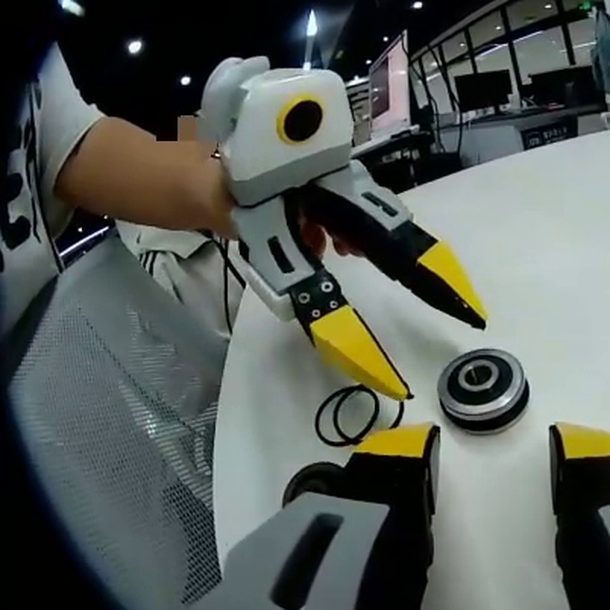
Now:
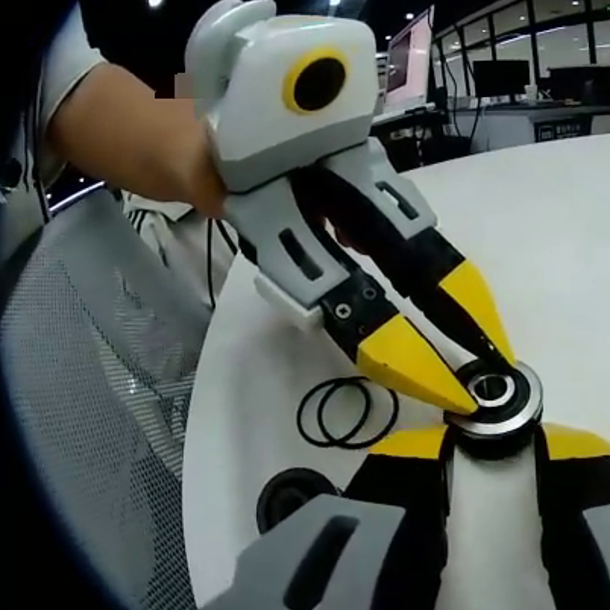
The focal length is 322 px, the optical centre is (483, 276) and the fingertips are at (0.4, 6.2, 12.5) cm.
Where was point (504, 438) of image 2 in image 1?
[491, 417]
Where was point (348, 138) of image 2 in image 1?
[333, 163]
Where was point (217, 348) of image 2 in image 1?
[237, 368]
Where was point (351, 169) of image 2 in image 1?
[339, 185]
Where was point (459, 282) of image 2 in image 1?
[434, 259]
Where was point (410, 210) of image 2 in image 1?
[391, 210]
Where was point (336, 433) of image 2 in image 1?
[350, 432]
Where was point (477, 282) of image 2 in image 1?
[450, 258]
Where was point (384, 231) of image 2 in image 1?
[372, 228]
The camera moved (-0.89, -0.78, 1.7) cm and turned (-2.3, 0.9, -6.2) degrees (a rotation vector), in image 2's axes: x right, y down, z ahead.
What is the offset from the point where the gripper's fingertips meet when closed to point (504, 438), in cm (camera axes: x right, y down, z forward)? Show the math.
Match in image 1: (491, 417)
Lens distortion: too large to triangulate
Estimated depth ≈ 11.3 cm
Right of the camera ≈ 0.8 cm
Down from the camera ≈ 6.3 cm
From the fingertips = (right, down, depth) - fingertips = (0.8, 6.3, 11.3) - (0.4, 6.2, 12.5) = (0.4, 0.1, -1.2) cm
Would the fingertips close on that exact spot? yes
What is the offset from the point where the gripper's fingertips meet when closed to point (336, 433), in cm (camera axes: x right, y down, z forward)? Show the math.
Match in image 1: (350, 432)
Lens distortion: too large to triangulate
Estimated depth ≈ 13.2 cm
Right of the camera ≈ -7.2 cm
Down from the camera ≈ 7.7 cm
From the fingertips = (right, down, depth) - fingertips = (-7.2, 7.7, 13.2) - (0.4, 6.2, 12.5) = (-7.6, 1.5, 0.7) cm
Would the fingertips close on that exact spot? no
